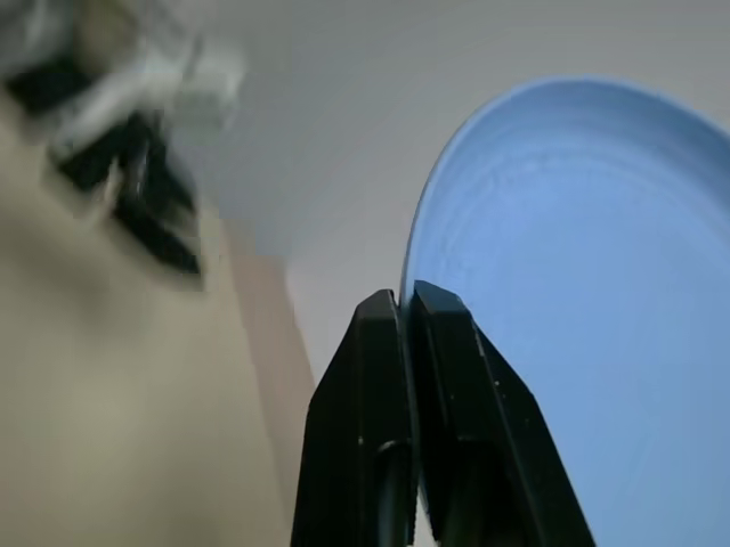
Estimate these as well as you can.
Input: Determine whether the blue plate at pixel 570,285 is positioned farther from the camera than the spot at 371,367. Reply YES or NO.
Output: YES.
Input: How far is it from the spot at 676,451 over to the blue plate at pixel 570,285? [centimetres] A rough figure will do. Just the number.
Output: 5
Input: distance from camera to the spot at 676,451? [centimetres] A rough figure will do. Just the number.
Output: 12
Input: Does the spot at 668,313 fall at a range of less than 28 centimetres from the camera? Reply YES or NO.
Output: YES.
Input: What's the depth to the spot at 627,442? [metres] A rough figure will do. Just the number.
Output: 0.12
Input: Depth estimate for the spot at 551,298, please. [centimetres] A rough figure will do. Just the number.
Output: 13
